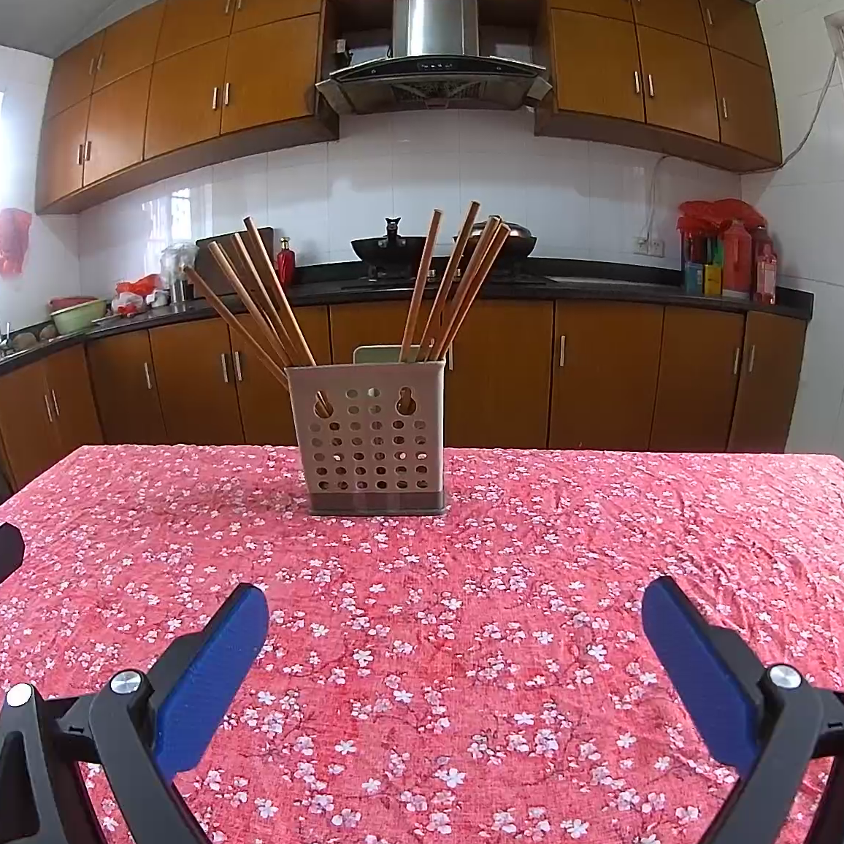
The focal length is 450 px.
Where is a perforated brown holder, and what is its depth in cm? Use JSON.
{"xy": [374, 456], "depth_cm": 39.5}
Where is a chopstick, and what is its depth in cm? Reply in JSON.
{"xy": [442, 298], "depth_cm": 33.2}
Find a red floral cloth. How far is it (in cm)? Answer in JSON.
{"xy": [458, 733], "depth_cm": 21.2}
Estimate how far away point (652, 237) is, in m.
1.872
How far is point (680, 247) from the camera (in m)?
1.888
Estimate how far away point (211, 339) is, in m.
1.456
